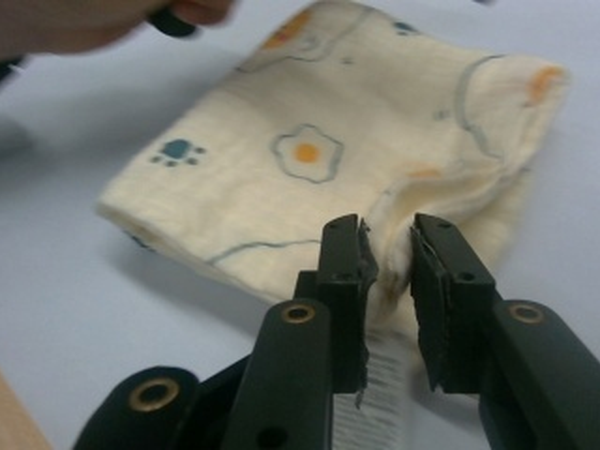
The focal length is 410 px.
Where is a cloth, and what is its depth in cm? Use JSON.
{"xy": [349, 160], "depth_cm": 15.9}
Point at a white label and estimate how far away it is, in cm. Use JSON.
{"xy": [381, 394], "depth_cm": 12.9}
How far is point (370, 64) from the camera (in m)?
0.173
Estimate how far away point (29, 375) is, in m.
0.147
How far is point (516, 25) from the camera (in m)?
0.242
